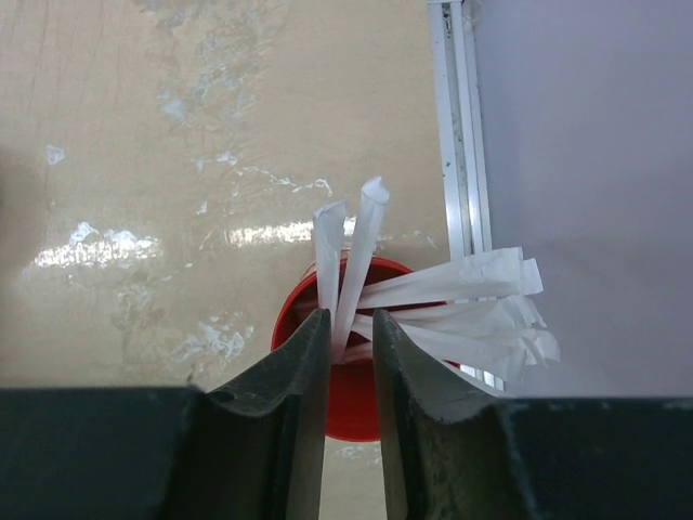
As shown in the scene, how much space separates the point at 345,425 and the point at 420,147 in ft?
0.822

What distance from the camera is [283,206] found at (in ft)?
1.245

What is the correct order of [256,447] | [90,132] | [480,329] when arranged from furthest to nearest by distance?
1. [90,132]
2. [480,329]
3. [256,447]

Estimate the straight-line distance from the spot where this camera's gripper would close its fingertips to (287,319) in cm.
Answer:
11.1

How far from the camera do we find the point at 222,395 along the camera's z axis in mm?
73

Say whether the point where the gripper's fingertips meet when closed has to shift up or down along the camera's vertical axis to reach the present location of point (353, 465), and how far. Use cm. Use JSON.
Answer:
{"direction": "down", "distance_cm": 16.9}

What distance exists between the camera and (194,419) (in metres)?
0.038

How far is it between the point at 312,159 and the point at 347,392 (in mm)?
203

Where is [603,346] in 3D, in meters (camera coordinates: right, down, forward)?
(0.166, 0.053, 0.282)

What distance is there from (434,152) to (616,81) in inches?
6.35

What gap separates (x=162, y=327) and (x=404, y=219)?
23.8cm

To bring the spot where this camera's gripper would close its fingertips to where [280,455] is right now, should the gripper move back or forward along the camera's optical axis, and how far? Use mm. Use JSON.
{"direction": "back", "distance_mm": 85}

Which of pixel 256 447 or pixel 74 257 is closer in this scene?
pixel 256 447

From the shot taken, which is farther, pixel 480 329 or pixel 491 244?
pixel 491 244

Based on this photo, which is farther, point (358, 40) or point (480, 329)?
point (358, 40)

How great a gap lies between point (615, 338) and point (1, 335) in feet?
1.605

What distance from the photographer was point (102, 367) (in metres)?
0.379

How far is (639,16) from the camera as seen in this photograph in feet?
0.738

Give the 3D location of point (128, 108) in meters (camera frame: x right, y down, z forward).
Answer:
(-0.196, -0.137, 0.365)

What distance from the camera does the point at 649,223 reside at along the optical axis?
0.234 m

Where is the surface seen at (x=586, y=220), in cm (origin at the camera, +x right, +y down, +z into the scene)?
(15.8, -3.2, 28.9)

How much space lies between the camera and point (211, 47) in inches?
14.42

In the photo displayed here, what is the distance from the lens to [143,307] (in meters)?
0.377

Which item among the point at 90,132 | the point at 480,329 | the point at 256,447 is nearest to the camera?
the point at 256,447

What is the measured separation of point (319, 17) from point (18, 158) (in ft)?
0.943

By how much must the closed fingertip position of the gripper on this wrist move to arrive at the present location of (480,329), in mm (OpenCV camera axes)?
(61, 12, 52)

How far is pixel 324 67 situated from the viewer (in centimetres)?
37.4
